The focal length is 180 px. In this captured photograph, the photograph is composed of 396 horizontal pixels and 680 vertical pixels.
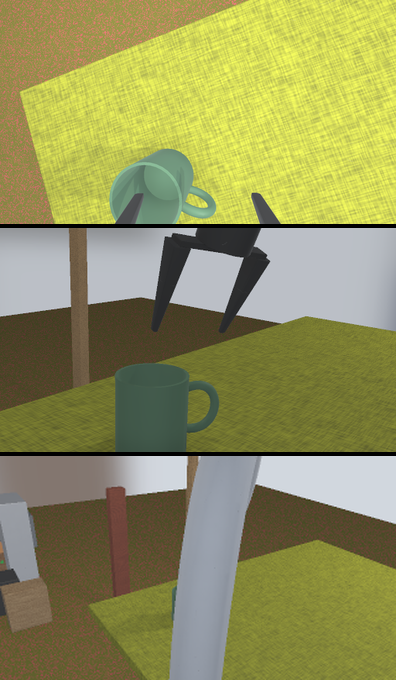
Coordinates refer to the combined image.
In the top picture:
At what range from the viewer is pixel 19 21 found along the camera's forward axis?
52.23 inches

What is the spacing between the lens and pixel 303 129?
249 mm

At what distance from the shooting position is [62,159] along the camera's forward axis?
0.29m

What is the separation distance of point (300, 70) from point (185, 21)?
1105mm

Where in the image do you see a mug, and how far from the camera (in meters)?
(160, 189), 0.263 meters

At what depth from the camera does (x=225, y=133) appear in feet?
0.85

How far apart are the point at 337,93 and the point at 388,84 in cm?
6.4

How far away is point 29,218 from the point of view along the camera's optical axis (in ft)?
4.11

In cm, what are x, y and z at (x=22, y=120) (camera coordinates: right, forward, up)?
(-126.0, 128.9, -6.2)

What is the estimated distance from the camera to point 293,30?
10.06 inches

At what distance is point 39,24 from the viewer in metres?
1.31

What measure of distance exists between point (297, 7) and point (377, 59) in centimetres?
12.9

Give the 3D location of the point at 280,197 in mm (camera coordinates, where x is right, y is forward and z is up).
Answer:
(115, 248, -119)

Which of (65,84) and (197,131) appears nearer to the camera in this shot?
(197,131)

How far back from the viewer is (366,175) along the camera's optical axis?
0.24m

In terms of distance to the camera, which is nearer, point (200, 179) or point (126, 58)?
point (200, 179)

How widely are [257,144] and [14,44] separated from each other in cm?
187.3
